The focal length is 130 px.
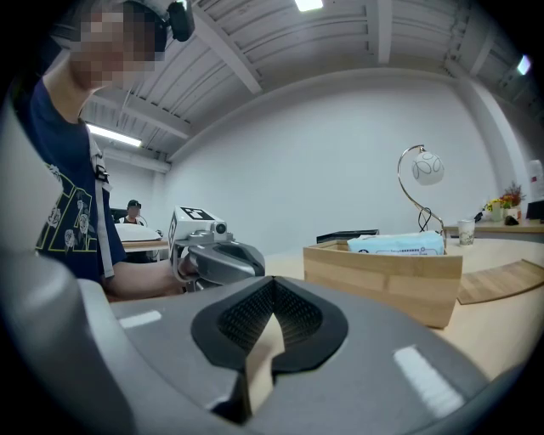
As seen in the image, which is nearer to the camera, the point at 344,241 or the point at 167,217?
the point at 344,241

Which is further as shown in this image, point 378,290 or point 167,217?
point 167,217

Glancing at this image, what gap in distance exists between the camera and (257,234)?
4.742 ft

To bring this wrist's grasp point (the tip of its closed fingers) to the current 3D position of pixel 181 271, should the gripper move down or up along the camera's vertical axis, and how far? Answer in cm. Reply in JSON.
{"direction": "down", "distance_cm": 3.2}

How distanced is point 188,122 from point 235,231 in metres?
2.585

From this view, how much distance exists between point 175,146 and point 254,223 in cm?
307.6

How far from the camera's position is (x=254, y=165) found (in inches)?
58.29

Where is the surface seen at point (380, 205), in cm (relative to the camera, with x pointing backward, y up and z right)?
(-91.8, 8.8, 91.3)

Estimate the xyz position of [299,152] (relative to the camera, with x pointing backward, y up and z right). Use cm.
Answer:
(-123.7, 65.2, 26.4)

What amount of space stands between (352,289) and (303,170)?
1218mm

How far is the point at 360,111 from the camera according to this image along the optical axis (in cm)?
95.8

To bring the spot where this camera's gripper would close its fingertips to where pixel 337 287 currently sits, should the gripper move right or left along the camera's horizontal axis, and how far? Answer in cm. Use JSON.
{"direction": "right", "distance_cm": 10.6}

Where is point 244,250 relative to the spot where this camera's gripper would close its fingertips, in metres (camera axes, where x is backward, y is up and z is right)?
(-0.088, -0.002, -0.040)

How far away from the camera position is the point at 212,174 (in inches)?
72.56

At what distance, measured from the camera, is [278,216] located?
1.333 m

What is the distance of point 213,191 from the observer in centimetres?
180.4

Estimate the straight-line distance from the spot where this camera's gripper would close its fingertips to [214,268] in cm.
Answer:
6.5

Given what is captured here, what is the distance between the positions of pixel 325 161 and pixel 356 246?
116.6 cm

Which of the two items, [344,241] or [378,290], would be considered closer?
[378,290]

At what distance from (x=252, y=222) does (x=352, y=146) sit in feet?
4.314

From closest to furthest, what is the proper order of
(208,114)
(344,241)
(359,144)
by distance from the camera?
(344,241)
(359,144)
(208,114)

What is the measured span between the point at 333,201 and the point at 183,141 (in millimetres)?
3242

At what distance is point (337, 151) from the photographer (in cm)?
107.8

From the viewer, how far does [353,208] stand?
1022 mm

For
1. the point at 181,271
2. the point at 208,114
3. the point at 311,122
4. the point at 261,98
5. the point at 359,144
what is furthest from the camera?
the point at 208,114

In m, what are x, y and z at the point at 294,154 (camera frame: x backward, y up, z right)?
(-1.263, 0.643, 0.214)

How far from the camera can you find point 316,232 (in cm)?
116.1
